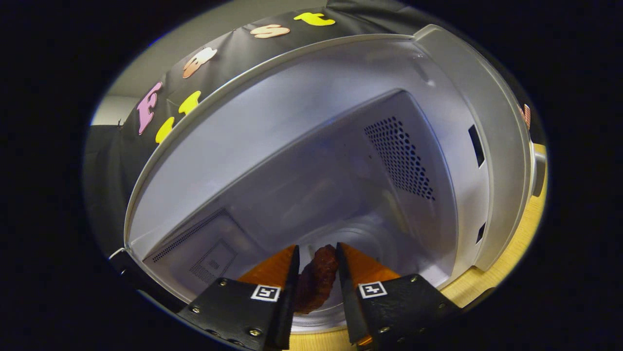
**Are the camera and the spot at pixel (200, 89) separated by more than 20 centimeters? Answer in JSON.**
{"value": true}

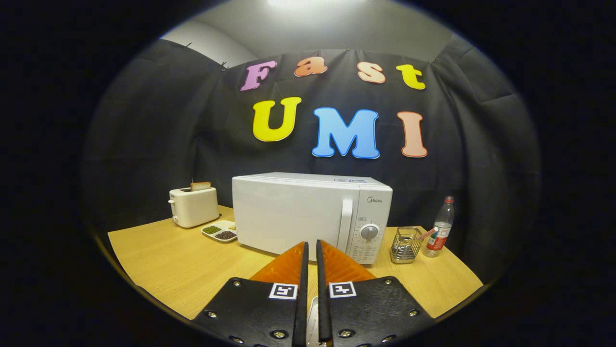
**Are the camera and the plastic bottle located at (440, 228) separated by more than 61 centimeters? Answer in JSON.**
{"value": false}

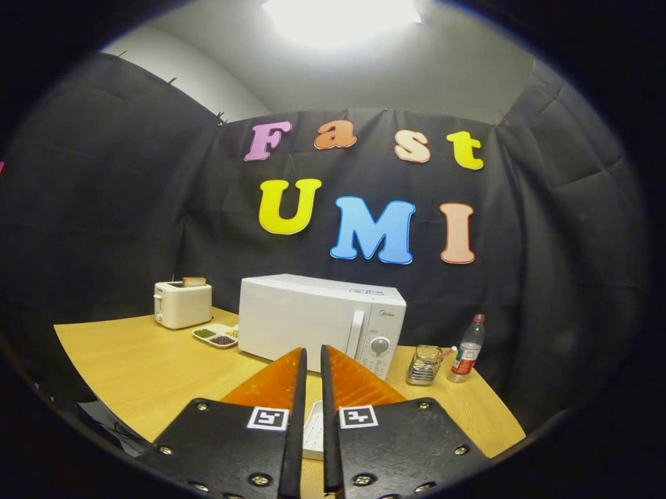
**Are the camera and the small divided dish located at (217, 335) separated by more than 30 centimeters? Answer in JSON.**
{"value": true}

